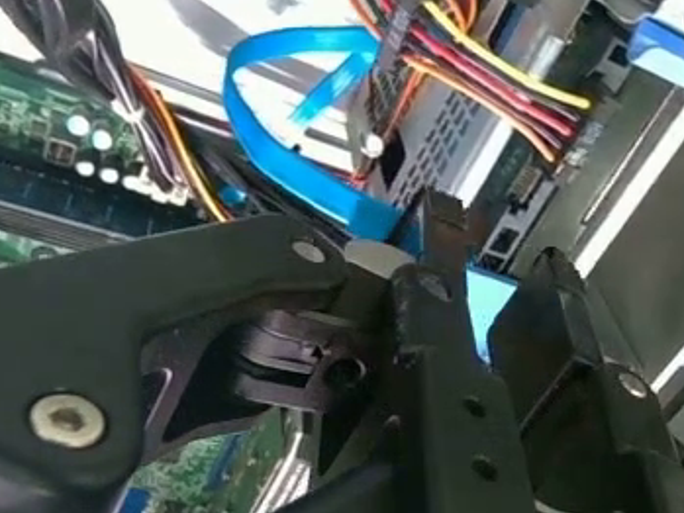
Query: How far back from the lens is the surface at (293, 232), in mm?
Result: 120 mm
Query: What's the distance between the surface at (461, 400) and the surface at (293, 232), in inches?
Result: 1.6 in
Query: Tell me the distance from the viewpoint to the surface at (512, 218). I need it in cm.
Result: 20.1 cm
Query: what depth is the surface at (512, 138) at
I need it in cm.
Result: 19.5 cm
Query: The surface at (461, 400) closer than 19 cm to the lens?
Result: yes
